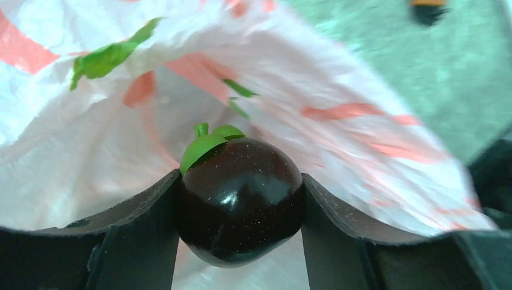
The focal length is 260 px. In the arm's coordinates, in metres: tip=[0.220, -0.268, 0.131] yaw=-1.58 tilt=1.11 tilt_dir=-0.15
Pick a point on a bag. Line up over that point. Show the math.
Bag: pixel (98, 117)
Going straight down, the gripper lands at: (244, 177)
Gap right in the image ≈ -0.111 m
Gap up in the image ≈ 0.058 m
Image right, in the arm's axes = (cos(yaw), sin(yaw)) = (cos(-1.58), sin(-1.58)) = (-0.009, -1.000)
Image up, in the arm's axes = (-sin(yaw), cos(yaw)) = (1.000, -0.009)
Move = gap right × image right + gap up × image up = -0.111 × (-0.009, -1.000) + 0.058 × (1.000, -0.009) = (0.059, 0.110) m
Target = tip + move = (0.220, -0.268) + (0.059, 0.110) = (0.279, -0.158) m
Distance to move = √(0.059² + 0.110²) = 0.125 m
Lined up already (within 0.02 m)? 0.125 ≥ 0.02, so no
